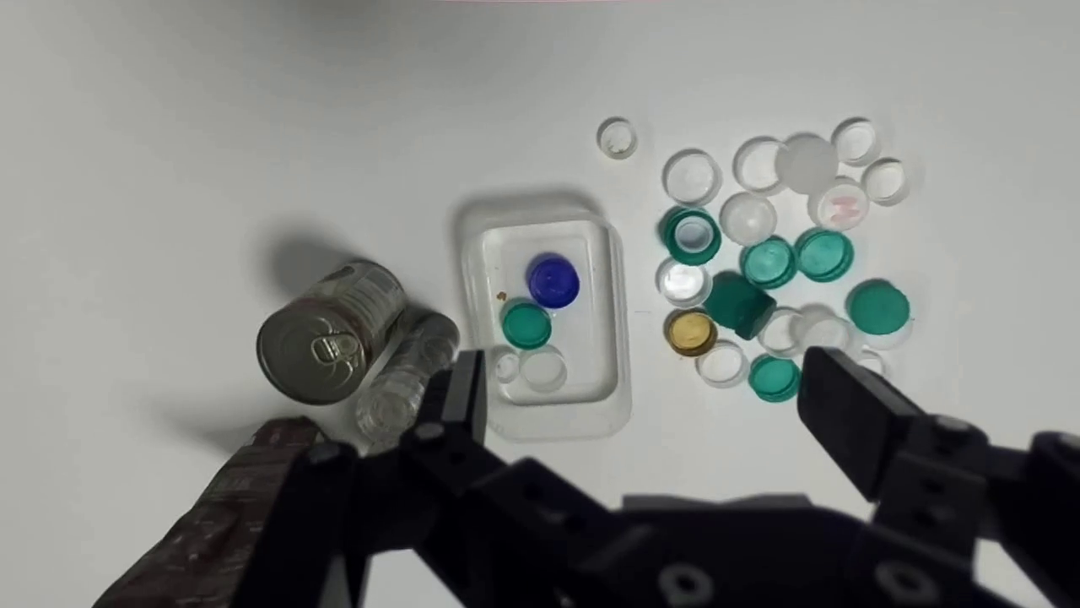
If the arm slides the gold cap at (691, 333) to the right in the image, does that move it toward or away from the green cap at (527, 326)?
away from
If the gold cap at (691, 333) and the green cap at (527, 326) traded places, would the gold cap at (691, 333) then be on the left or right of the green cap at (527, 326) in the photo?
left
